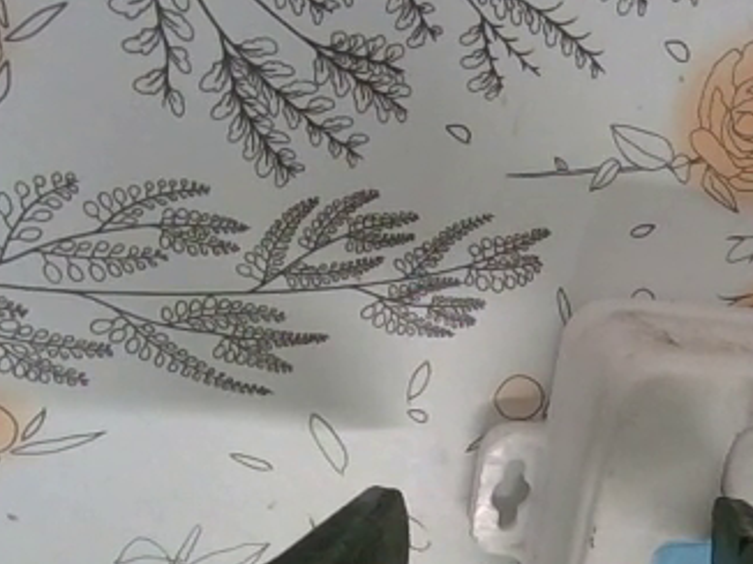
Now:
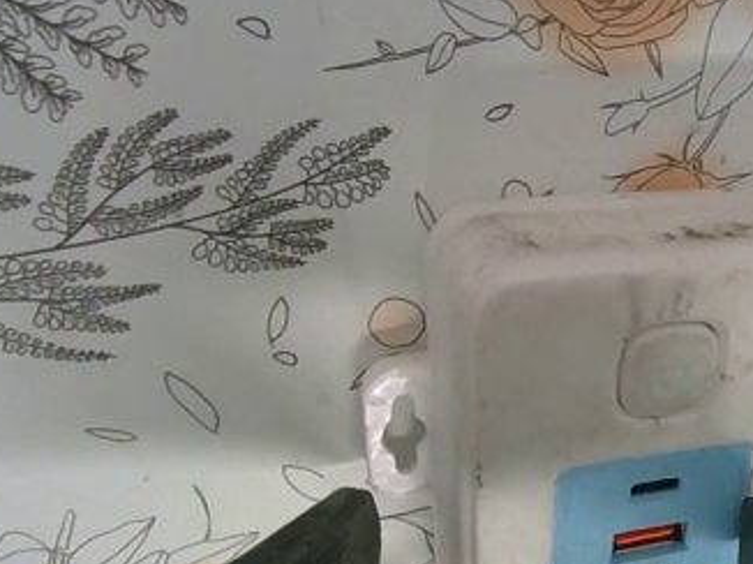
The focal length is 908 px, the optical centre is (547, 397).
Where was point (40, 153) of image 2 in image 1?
[258, 211]
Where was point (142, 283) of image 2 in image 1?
[312, 332]
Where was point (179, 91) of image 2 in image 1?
[384, 175]
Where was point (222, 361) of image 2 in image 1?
[364, 410]
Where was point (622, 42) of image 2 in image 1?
out of view
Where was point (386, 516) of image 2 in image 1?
out of view
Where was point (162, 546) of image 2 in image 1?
out of view
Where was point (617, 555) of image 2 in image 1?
out of view
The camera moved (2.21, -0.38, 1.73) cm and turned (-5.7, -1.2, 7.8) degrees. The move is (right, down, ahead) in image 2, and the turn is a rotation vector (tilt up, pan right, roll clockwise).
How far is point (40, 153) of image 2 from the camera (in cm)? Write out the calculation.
Match in image 1: (258, 211)
Lens distortion: small
Corrected for the turn = (258, 211) rotated by (5.7, 1.2, -7.8) degrees = (243, 157)
Parallax in x = 243 - 40 = 203 px
Pixels from centre = 243 - 547 = -304 px
Depth = (focal length * move right - pixels from centre * move ahead) / parallax = (908 * 2.21 - (-304) * 1.73) / 203 = (2006.68 - (-525.92)) / 203 = 2532.6 / 203 = 12.5 cm
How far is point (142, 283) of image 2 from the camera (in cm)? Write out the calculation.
Match in image 1: (312, 332)
Lens distortion: small
Corrected for the turn = (312, 332) rotated by (5.7, 1.2, -7.8) degrees = (317, 273)
Parallax in x = 317 - 142 = 175 px
Pixels from centre = 317 - 547 = -230 px
Depth = (focal length * move right - pixels from centre * move ahead) / parallax = (908 * 2.21 - (-230) * 1.73) / 175 = (2006.68 - (-397.9)) / 175 = 2404.58 / 175 = 13.7 cm
